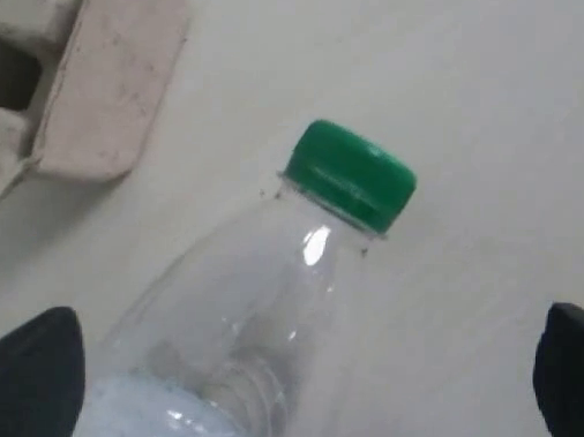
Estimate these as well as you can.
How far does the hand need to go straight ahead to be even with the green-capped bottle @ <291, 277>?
Roughly 5.7 centimetres

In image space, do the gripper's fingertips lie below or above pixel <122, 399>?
Above

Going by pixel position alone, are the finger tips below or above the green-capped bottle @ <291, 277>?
Below

